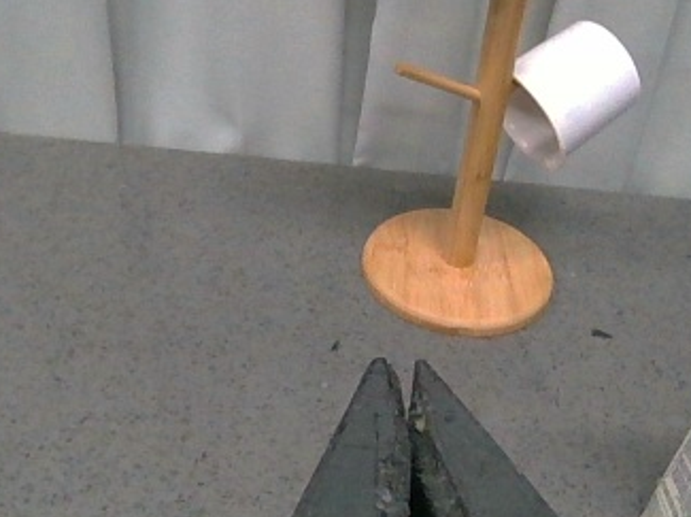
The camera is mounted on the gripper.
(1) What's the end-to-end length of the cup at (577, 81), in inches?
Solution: 3.5 inches
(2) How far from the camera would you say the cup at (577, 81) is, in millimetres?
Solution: 499 millimetres
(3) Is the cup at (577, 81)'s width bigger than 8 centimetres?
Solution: No
